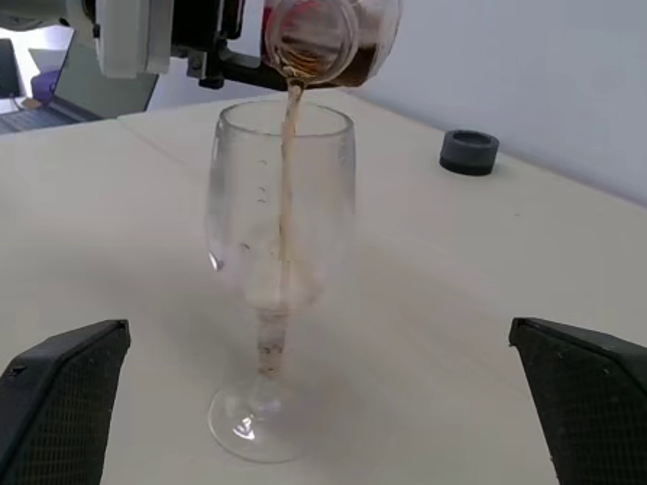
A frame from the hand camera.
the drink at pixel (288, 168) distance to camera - 226 mm.
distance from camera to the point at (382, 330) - 401 mm.
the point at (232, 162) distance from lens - 229 mm.
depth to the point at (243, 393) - 332 mm.
